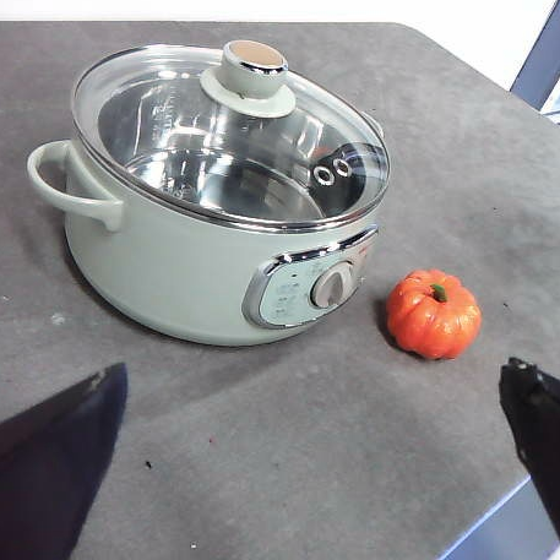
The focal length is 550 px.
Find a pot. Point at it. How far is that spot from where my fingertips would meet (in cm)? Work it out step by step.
Where the fingertips would meet: at (316, 378), depth ≈ 13.3 cm
Pot: at (179, 260), depth ≈ 36.0 cm
Forward = object depth - fingertip depth = 36.0 - 13.3 = 22.7 cm
Right of the fingertips ≈ -8.9 cm
Down from the fingertips ≈ -3.1 cm
Distance = sqrt(forward^2 + right^2 + down^2) = sqrt(22.7^2 + (-8.9)^2 + (-3.1)^2) = 24.6 cm
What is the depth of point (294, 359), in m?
0.46
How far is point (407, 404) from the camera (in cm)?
45.3
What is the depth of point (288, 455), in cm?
39.2
